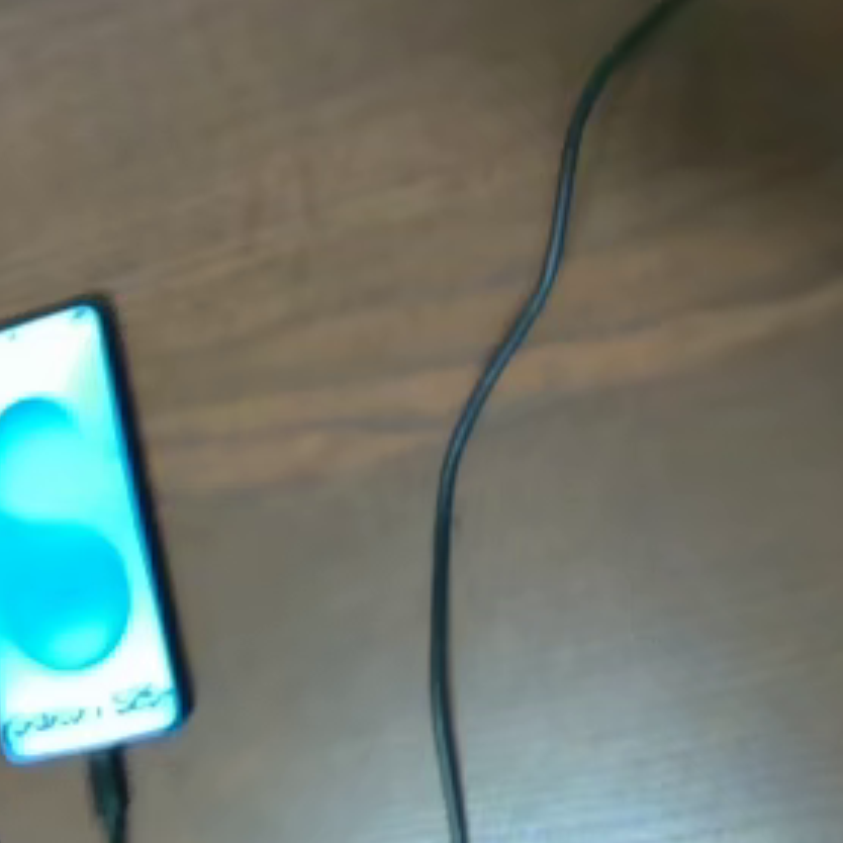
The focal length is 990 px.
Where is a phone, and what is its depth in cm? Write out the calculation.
Location: (31, 392)
Edge pixels: (17, 320), (100, 746)
Size in the image = √((100 − 17)² + (746 − 320)²) = 434 px
Actual size ≈ 15.8 cm
Distance from the camera = focal length × actual size ÷ size in the image = 990 × 15.8 ÷ 434 = 36.0 cm
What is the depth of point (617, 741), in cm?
32.1
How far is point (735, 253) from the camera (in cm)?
32.0
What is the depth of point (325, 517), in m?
0.34
